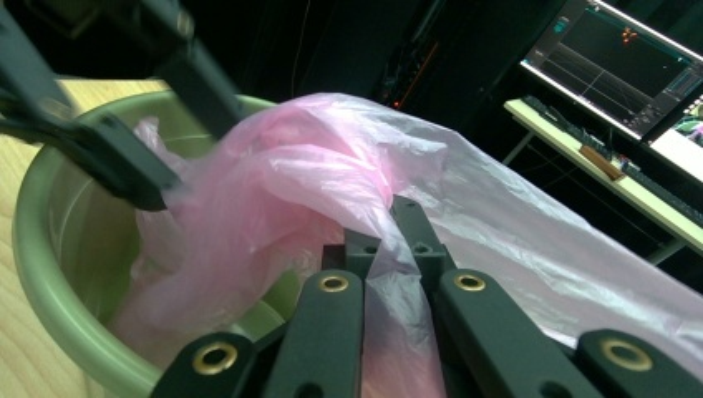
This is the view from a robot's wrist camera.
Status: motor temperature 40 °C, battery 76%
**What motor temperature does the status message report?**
40 °C

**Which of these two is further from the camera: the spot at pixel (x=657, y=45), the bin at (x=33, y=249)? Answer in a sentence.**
Comparing the bin at (x=33, y=249) and the spot at pixel (x=657, y=45), the more distant object is the spot at pixel (x=657, y=45).

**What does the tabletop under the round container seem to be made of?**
It seems to be made of light-coloured wood or a wood-look laminate.

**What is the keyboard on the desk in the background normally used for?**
Typing on a computer.

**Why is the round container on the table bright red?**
It's not red, it's green.

